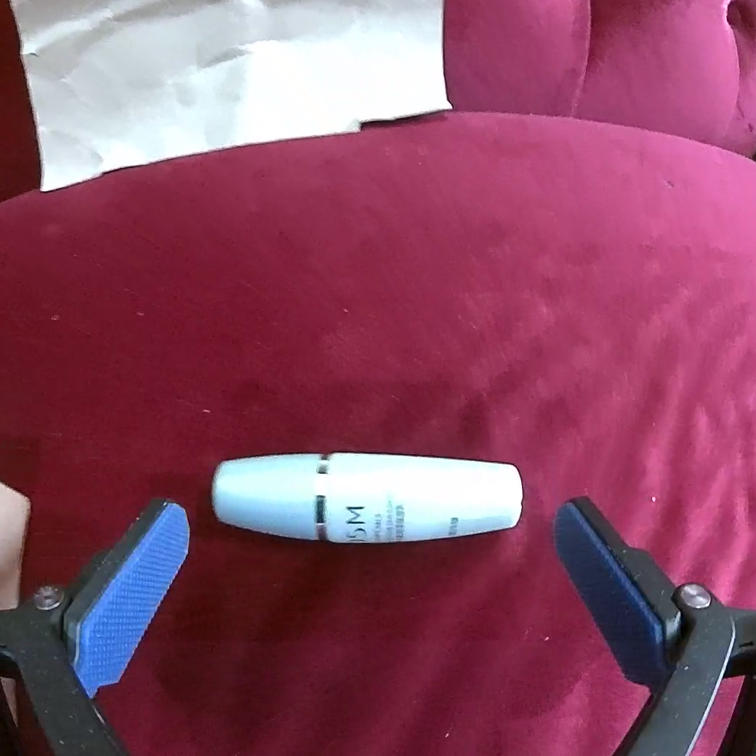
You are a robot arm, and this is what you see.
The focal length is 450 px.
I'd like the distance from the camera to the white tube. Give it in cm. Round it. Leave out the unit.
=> 12
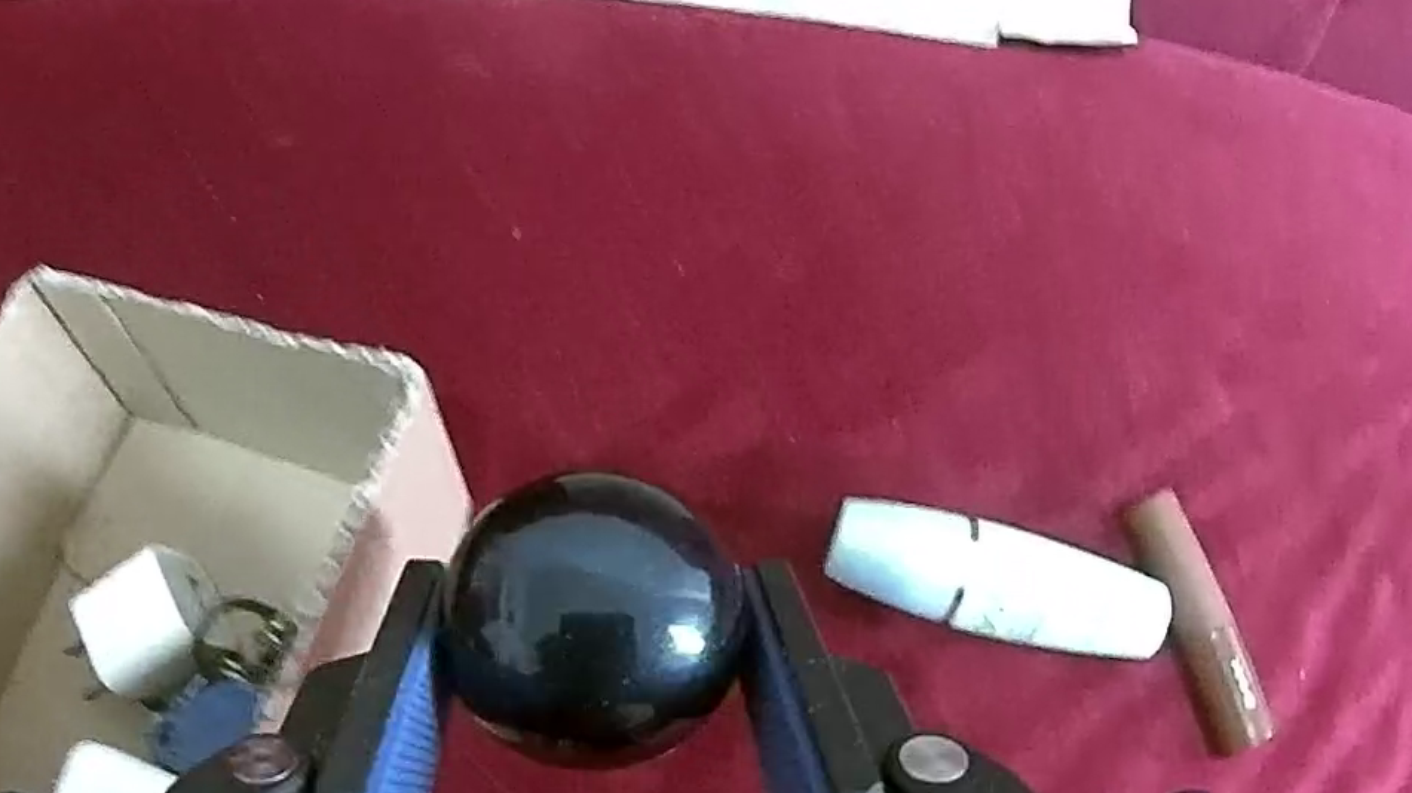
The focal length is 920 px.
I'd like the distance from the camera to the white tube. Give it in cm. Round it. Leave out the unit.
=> 19
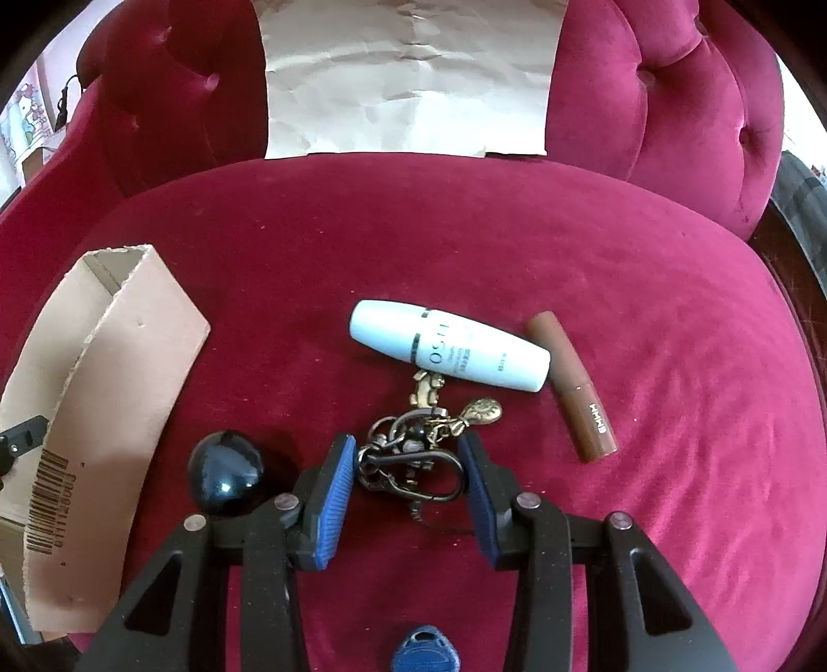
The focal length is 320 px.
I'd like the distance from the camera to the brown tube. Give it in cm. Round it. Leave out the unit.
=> 13
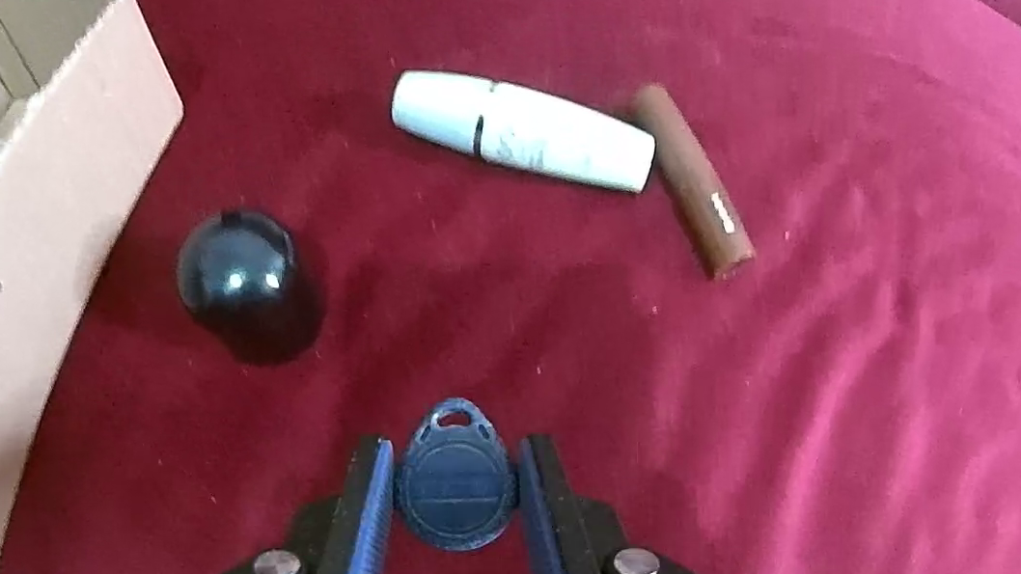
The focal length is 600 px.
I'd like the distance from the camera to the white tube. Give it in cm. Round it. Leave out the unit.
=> 19
